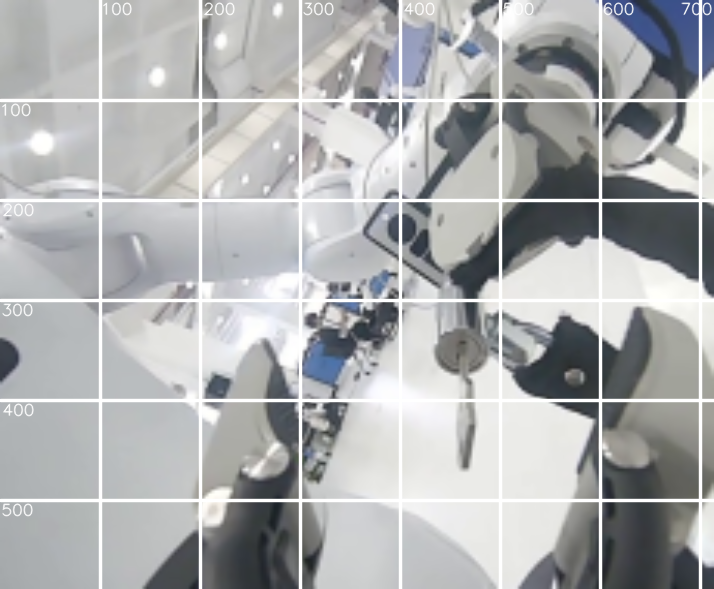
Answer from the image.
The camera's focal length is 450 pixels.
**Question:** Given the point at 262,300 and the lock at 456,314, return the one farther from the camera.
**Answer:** the point at 262,300

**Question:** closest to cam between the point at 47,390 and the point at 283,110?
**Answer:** the point at 47,390

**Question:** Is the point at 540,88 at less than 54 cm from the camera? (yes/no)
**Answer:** yes

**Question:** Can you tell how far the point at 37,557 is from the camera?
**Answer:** 27.6 cm

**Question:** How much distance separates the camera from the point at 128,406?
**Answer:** 36.0 cm

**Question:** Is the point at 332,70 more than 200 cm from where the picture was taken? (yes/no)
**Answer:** yes

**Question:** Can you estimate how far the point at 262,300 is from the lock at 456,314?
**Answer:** 493.8 cm

